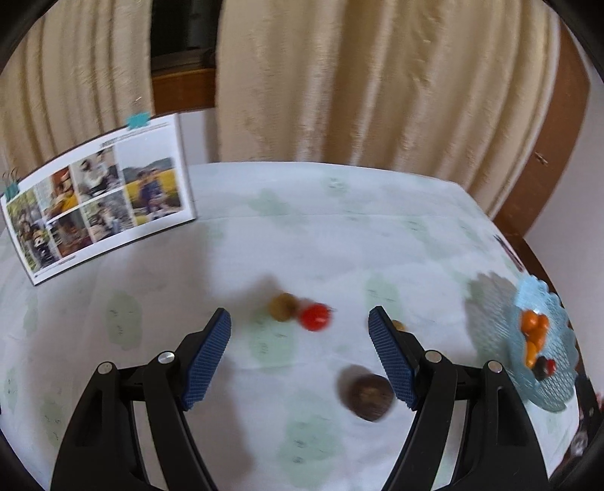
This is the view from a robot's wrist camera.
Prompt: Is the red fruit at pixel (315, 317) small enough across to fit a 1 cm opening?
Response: No.

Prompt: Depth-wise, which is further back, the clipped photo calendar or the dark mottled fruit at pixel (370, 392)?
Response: The clipped photo calendar.

